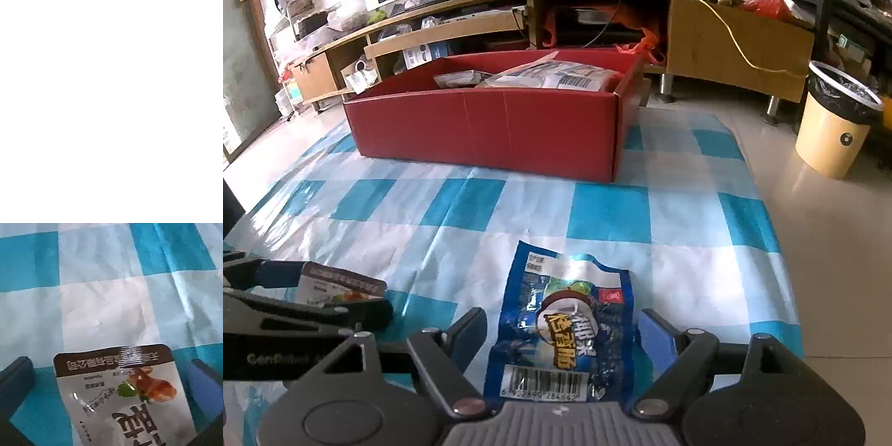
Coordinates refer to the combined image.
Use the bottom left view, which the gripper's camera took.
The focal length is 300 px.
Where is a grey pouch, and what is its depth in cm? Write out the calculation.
Location: (129, 399)
Opposite edges: (64, 405), (181, 392)
Span in pixels = sqrt((181 - 64)^2 + (405 - 392)^2) = 118 px
Physical span ≈ 6.0 cm
Distance from the camera = focal length * physical span / span in pixels = 300 * 6.0 / 118 = 15.3 cm
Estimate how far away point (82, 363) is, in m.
0.16
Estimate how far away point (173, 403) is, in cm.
14.3
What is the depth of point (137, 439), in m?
0.13
